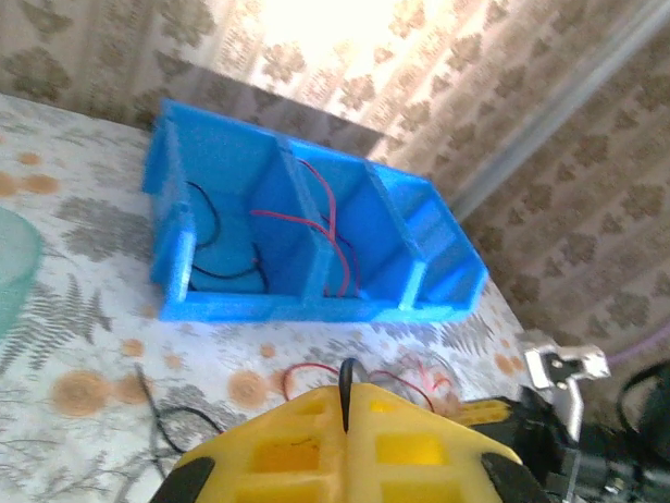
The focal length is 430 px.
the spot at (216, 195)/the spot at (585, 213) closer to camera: spot at (216, 195)
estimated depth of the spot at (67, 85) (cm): 55
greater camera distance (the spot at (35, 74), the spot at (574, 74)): spot at (574, 74)
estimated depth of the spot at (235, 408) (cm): 41
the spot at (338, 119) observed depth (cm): 73
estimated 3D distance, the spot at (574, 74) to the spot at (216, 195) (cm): 73
